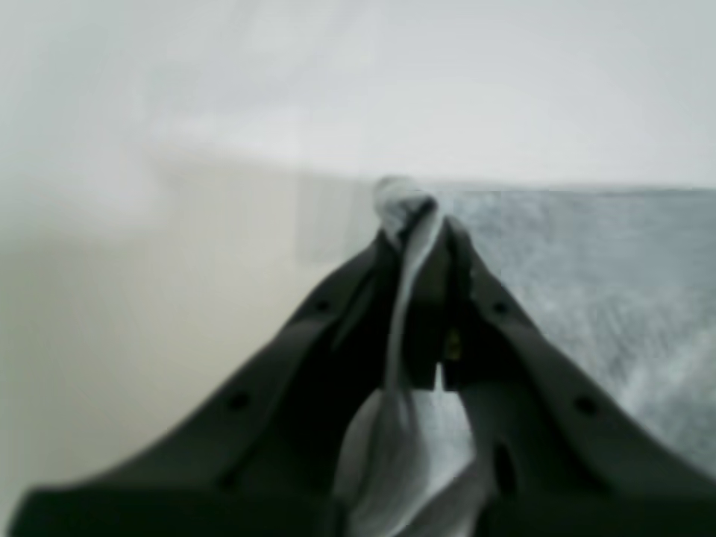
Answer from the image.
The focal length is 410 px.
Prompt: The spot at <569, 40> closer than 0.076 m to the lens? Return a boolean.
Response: False

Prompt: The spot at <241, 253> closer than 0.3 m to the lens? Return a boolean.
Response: True

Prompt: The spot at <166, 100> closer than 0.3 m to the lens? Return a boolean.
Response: True

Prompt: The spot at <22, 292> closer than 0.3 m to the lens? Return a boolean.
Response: True

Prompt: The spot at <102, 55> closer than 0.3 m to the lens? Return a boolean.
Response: True

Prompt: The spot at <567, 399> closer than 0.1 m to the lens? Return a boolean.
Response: True

